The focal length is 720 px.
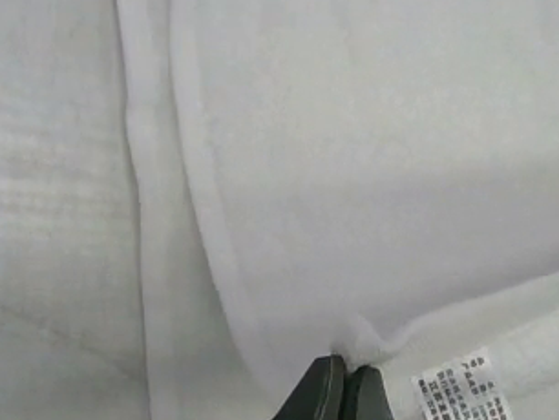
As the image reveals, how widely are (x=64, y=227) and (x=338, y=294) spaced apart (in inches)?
3.72

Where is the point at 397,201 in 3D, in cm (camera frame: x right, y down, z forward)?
(4.4, -0.3, 26.9)

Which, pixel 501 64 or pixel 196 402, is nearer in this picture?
pixel 196 402

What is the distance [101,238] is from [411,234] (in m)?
0.112

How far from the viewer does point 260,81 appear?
252 mm

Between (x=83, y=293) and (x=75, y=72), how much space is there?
67 millimetres

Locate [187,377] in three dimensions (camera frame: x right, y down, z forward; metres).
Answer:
(-0.030, 0.055, 0.238)

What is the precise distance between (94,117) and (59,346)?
7.0 cm

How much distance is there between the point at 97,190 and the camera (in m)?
0.231

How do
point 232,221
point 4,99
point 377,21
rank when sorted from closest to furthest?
point 4,99, point 232,221, point 377,21

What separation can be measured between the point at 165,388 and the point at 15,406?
4.4cm

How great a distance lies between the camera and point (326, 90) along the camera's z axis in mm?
260

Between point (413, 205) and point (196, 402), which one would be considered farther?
point (413, 205)

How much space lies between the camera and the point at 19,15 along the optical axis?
0.743ft

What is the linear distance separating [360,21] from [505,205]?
0.303 feet

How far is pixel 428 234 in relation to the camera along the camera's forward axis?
0.273 m

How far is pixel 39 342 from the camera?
22.3 cm

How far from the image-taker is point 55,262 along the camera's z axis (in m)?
0.226

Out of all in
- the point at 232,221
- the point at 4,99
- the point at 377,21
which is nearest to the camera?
the point at 4,99

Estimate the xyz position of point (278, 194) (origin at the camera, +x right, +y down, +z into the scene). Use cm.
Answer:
(0.0, -0.5, 25.2)

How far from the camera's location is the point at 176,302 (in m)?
0.238

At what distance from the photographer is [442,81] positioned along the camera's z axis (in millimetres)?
278
